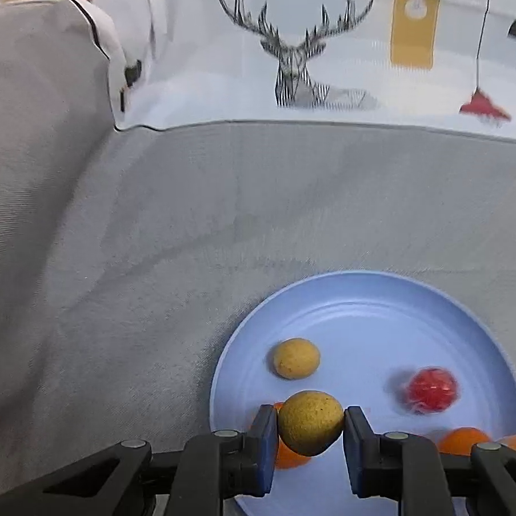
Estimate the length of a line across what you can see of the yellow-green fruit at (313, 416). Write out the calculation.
True size ≈ 2.2 cm
Endpoints: (286, 445), (333, 397)
Apparent size = √((333 − 286)² + (445 − 397)²) = 67 px
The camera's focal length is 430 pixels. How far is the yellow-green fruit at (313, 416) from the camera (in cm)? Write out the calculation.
Depth = focal length × true size ÷ apparent size = 430 × 2.2 ÷ 67 = 14.1 cm
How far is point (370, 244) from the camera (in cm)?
33.7
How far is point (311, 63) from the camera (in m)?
0.463
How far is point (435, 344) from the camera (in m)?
0.285
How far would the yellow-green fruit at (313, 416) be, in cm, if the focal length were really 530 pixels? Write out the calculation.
Depth = focal length × true size ÷ apparent size = 530 × 2.2 ÷ 67 = 17.4 cm
